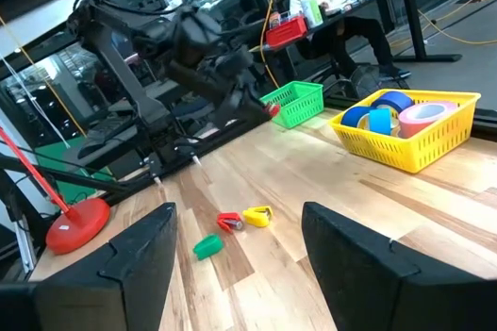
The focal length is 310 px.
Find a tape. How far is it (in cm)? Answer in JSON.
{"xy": [426, 112], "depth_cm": 37.9}
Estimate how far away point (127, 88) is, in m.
0.696
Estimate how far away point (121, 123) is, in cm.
127.5
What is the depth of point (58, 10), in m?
2.949
